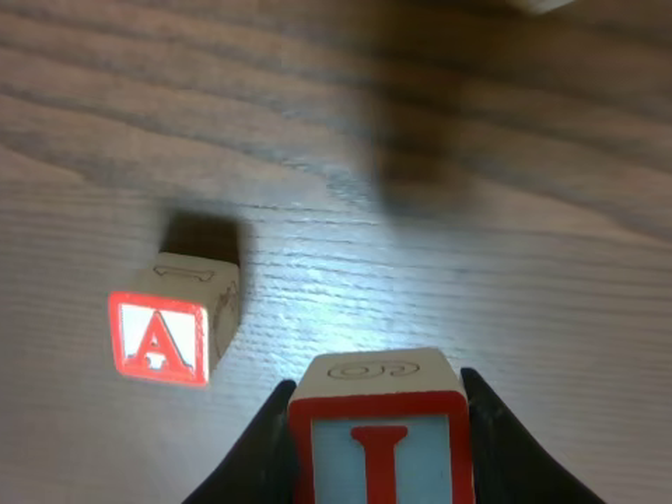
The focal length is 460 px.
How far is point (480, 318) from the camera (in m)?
0.158
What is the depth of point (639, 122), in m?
0.131
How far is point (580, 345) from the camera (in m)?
0.159
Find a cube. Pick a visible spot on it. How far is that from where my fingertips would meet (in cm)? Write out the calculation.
Where the fingertips would meet: at (365, 416), depth ≈ 9.5 cm
Cube: at (177, 308), depth ≈ 12.9 cm
Forward = object depth - fingertip depth = 12.9 - 9.5 = 3.4 cm
Right of the fingertips ≈ -5.4 cm
Down from the fingertips ≈ -1.8 cm
Distance = √(forward² + right² + down²) = √(3.4² + (-5.4)² + (-1.8)²) = 6.6 cm
